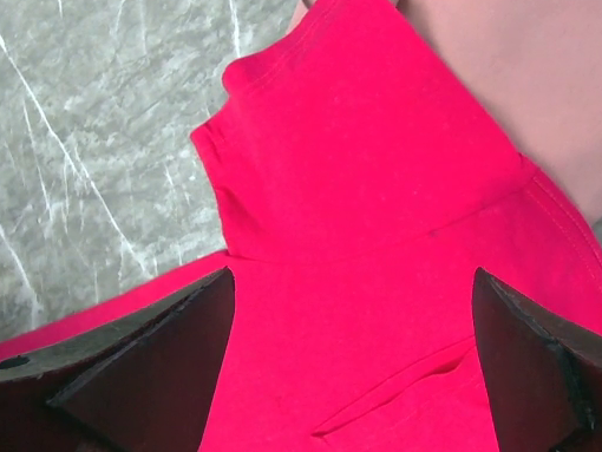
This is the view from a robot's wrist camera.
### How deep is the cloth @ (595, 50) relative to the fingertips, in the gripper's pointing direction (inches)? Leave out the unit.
5.9

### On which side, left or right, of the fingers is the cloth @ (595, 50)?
right

